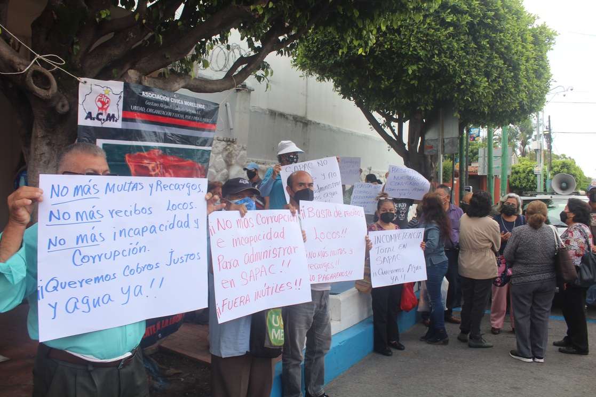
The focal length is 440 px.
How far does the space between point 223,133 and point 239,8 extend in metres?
3.87

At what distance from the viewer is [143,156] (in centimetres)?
381

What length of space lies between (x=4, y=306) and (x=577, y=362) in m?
5.64

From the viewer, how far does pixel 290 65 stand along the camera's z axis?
10.1 meters

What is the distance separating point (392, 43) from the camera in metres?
8.18

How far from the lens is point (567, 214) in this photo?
5.32 m

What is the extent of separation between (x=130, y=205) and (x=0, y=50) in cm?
168

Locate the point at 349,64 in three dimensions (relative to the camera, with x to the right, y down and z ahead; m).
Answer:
(1.06, -2.75, 8.99)

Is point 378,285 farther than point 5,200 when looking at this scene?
No

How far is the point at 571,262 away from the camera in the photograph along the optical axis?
4.69 m

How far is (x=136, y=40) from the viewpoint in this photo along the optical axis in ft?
12.7

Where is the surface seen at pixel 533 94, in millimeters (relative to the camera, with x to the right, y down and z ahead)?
(5379, -2379, 9984)

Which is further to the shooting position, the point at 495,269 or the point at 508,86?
the point at 508,86

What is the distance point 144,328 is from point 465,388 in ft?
11.1

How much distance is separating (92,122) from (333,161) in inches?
101

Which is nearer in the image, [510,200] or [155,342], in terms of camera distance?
[155,342]

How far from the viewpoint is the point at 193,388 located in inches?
143

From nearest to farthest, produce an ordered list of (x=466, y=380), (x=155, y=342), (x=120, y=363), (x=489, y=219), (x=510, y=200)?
1. (x=120, y=363)
2. (x=155, y=342)
3. (x=466, y=380)
4. (x=489, y=219)
5. (x=510, y=200)

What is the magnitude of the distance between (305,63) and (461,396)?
727cm

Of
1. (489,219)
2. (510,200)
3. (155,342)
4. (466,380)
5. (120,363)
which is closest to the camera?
(120,363)

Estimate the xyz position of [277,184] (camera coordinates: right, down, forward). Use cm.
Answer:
(-23, -16, 493)

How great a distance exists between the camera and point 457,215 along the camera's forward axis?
6.45m

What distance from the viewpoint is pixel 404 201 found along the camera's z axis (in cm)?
661
